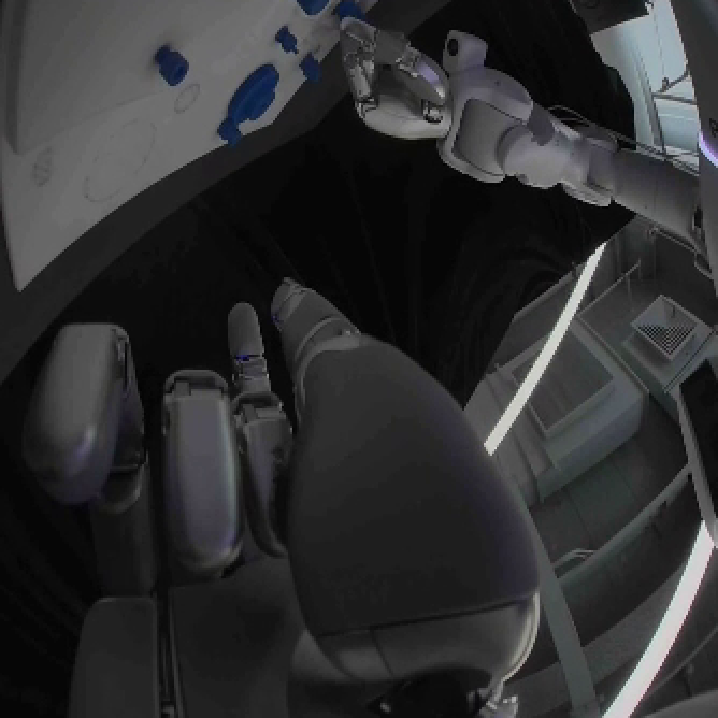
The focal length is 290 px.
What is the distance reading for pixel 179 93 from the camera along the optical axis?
146mm

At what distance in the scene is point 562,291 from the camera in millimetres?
2355

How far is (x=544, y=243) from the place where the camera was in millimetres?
1146

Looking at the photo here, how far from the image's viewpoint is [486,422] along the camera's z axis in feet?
7.23

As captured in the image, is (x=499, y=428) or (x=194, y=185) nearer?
(x=194, y=185)

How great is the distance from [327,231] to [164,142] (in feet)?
2.08

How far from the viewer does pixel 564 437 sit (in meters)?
1.91

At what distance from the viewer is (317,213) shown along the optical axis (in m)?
0.78

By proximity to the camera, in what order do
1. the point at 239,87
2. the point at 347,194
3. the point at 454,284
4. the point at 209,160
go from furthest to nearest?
the point at 454,284 > the point at 347,194 > the point at 209,160 > the point at 239,87

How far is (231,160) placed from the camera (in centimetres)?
37.2

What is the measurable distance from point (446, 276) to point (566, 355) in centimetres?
185.9

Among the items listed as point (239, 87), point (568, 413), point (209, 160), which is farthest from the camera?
point (568, 413)

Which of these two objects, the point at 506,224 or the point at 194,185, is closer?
the point at 194,185

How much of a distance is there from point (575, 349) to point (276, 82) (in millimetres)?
2693

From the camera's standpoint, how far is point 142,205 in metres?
0.23

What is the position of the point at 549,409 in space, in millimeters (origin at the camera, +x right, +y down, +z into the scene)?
(1510, 293, 2026)

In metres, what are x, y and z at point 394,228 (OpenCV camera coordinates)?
(0.114, -0.320, 0.862)

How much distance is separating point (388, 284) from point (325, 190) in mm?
298

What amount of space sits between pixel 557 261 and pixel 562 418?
3.934 ft

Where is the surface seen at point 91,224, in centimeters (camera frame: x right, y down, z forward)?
(-20.2, -8.9, 15.2)

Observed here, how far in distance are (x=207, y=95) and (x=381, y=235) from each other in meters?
0.71

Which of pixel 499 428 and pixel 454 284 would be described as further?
pixel 499 428

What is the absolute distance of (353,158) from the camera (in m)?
0.78
